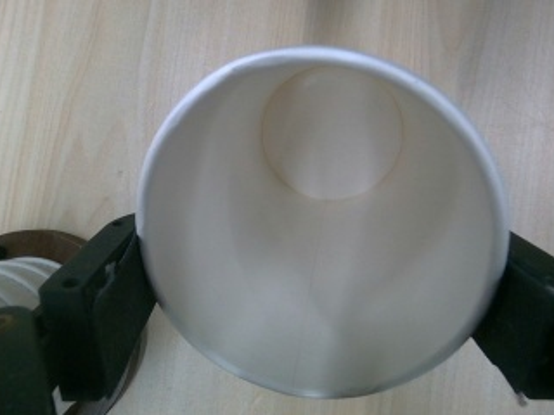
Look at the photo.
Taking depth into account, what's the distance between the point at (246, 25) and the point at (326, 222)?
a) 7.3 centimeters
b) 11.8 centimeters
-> b) 11.8 centimeters
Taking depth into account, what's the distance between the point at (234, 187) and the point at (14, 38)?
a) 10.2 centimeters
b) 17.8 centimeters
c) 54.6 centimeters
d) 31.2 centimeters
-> b) 17.8 centimeters
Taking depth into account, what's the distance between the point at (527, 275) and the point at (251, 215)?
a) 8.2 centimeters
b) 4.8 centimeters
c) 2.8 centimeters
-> a) 8.2 centimeters
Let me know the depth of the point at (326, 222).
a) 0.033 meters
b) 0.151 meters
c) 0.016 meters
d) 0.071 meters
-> b) 0.151 meters
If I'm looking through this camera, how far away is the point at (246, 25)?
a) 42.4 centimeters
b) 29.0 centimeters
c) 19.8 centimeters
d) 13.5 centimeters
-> c) 19.8 centimeters
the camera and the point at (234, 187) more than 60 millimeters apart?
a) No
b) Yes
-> b) Yes
